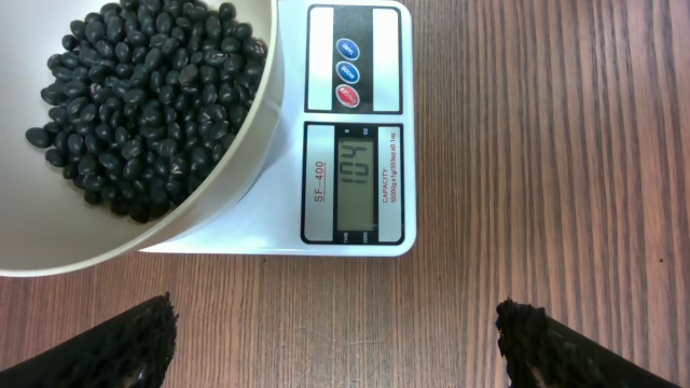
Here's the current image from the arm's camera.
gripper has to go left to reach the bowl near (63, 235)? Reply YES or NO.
YES.
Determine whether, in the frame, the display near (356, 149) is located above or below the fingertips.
Above.
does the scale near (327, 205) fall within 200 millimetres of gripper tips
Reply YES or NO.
YES.
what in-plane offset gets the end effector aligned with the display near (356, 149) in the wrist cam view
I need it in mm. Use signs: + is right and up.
(6, 9)
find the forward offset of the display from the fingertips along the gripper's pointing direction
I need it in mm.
116
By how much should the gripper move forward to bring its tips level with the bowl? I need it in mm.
62
